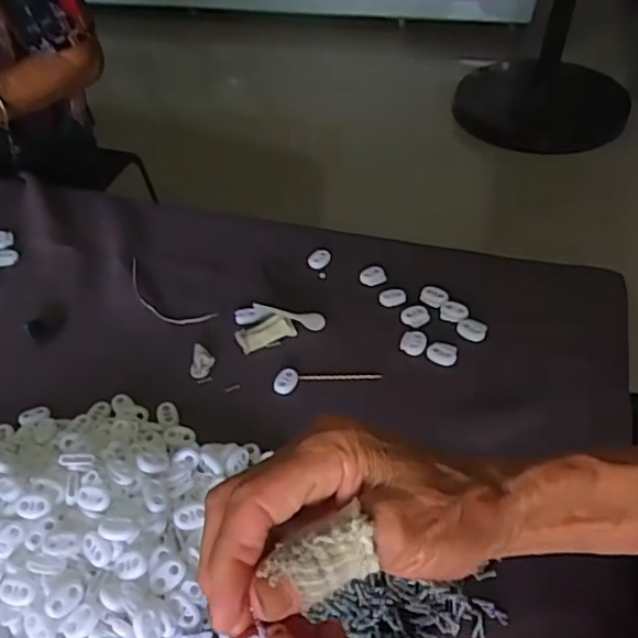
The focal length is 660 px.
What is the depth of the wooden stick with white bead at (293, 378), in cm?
49.9
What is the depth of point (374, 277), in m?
0.572
